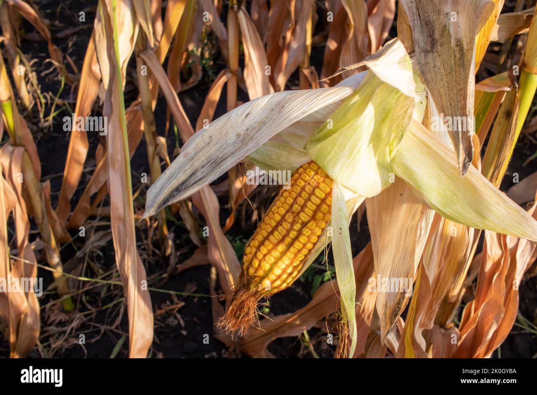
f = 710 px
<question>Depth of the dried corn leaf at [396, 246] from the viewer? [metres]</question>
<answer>0.656 m.</answer>
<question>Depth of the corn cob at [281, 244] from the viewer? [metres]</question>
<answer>0.620 m.</answer>
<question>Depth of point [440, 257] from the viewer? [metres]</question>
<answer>0.720 m.</answer>
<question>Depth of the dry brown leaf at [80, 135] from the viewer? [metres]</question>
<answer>0.937 m.</answer>
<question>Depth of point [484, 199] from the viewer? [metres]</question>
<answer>0.577 m.</answer>
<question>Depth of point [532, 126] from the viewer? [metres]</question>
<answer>1.279 m.</answer>
